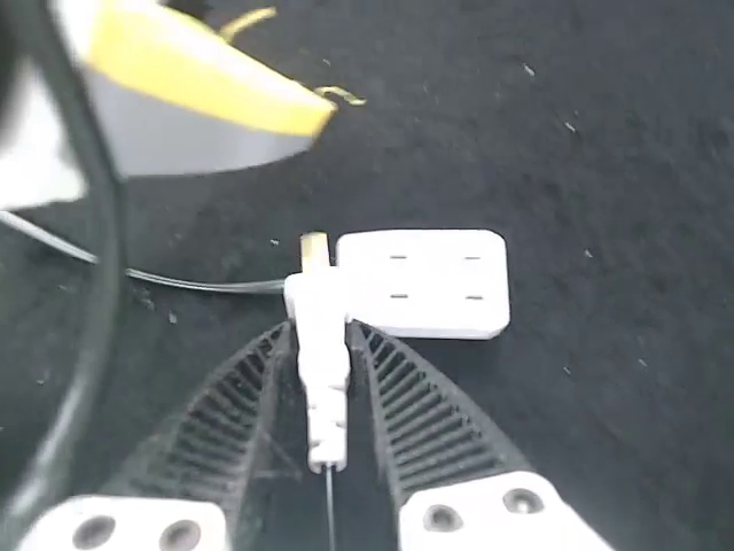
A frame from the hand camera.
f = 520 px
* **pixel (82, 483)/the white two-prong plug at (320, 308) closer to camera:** The white two-prong plug at (320, 308).
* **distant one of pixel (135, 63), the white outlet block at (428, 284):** The white outlet block at (428, 284).
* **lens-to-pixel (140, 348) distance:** 16.3 cm.
